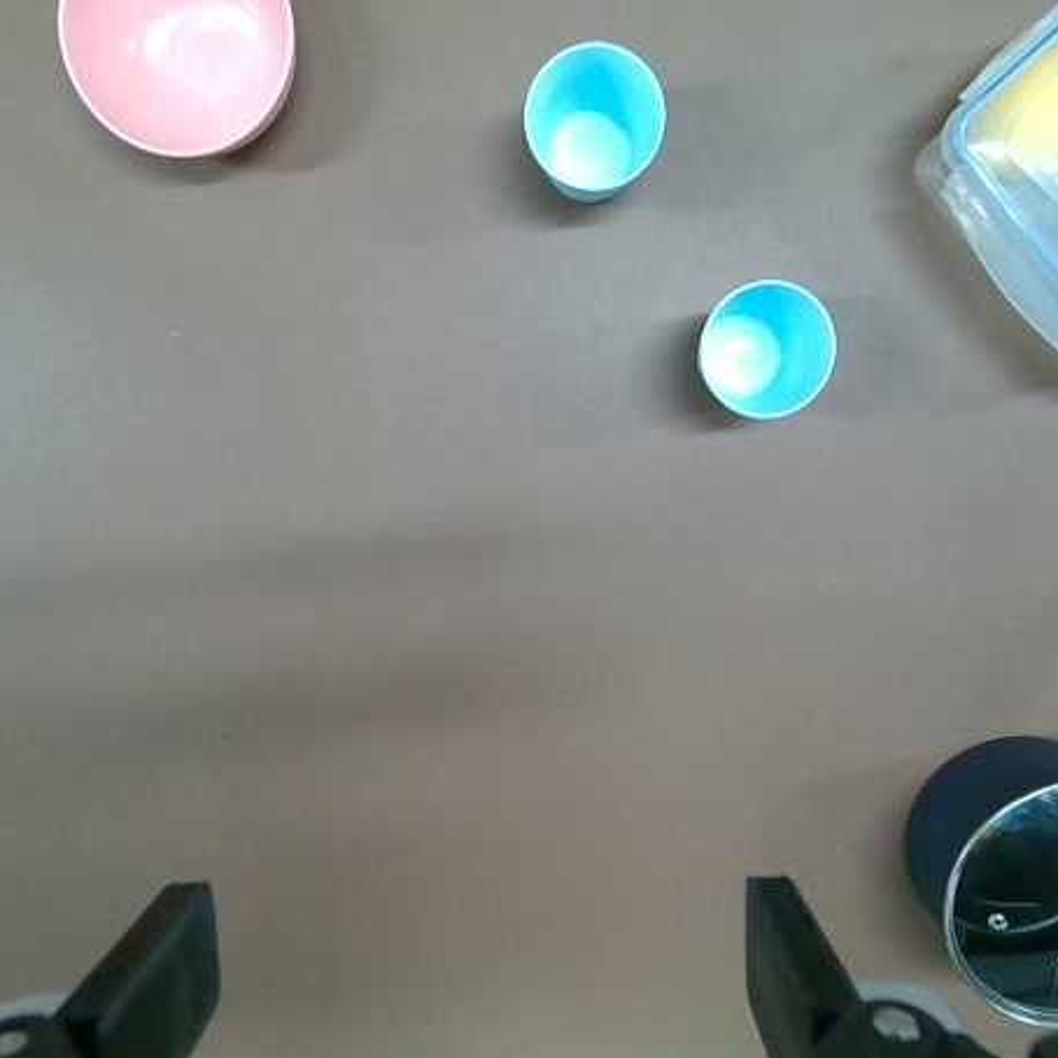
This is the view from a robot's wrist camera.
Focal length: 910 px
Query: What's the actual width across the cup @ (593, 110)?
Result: about 8.6 centimeters
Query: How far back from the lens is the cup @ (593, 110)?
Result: about 55.5 centimeters
